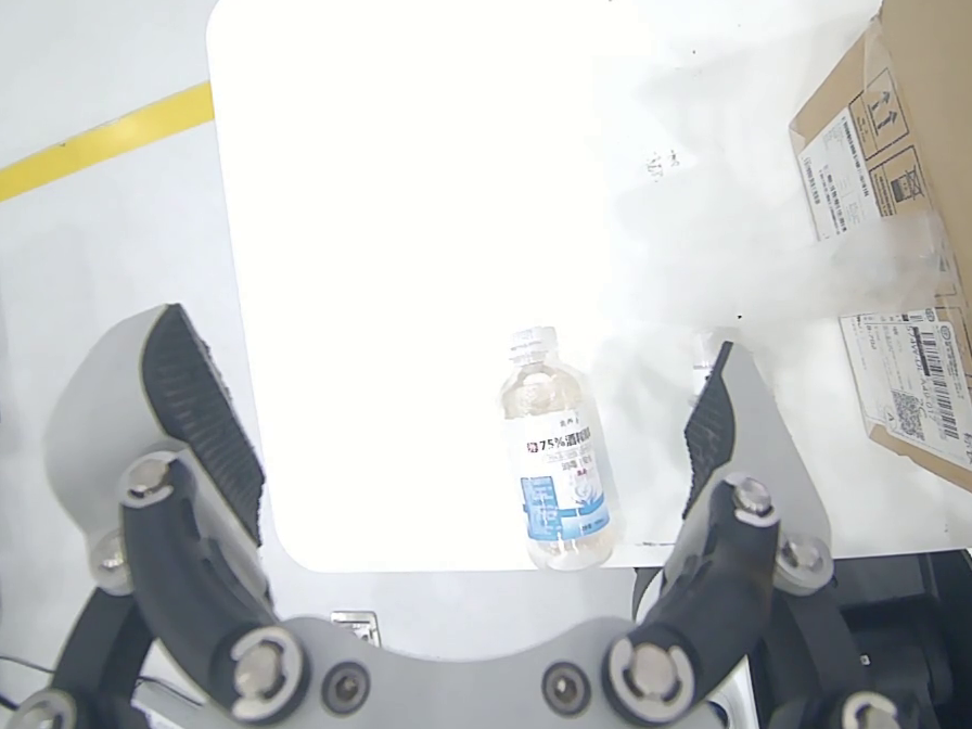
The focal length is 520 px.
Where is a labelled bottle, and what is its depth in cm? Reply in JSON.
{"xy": [555, 450], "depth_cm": 37.0}
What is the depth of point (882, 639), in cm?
66.4
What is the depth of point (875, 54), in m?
0.23
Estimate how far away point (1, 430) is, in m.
1.52
